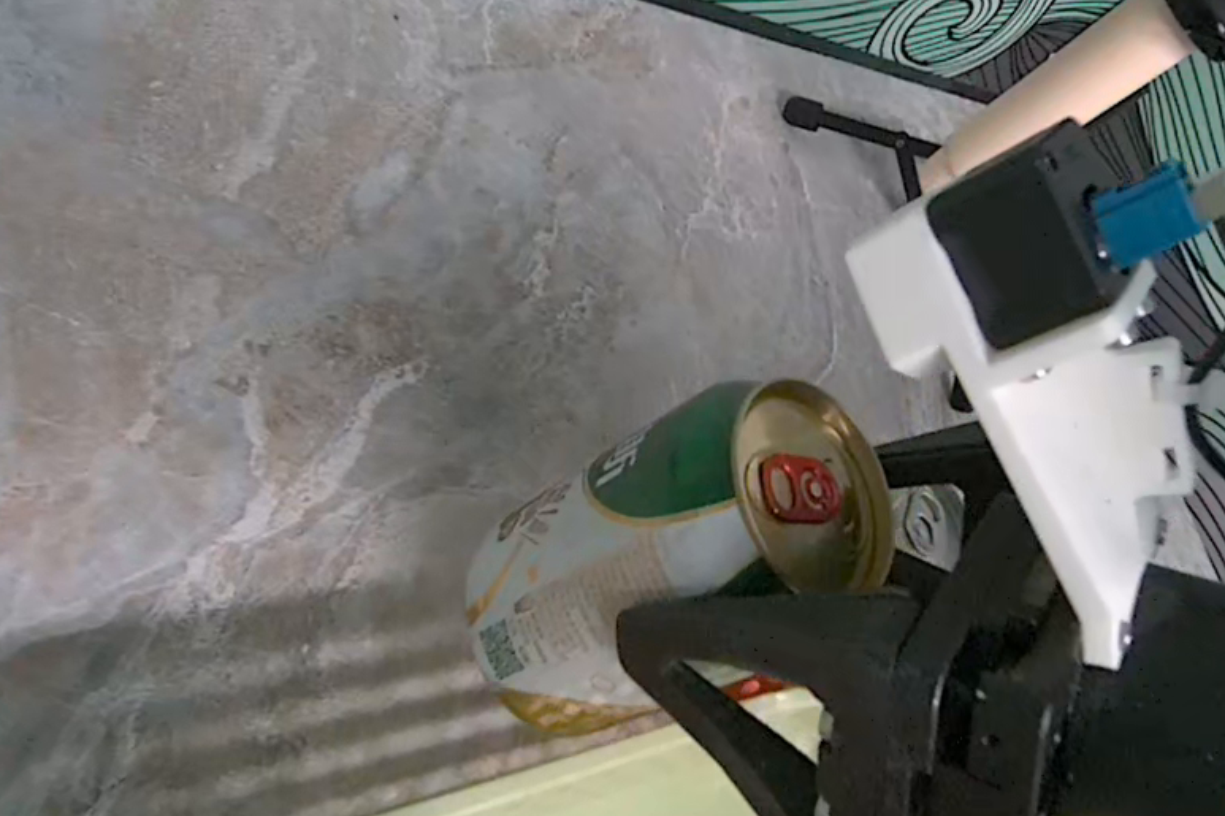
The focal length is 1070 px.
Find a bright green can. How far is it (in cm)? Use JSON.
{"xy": [742, 493], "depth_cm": 25.3}
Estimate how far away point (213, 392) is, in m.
0.33
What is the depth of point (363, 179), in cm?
39.6
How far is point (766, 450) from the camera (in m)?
0.26
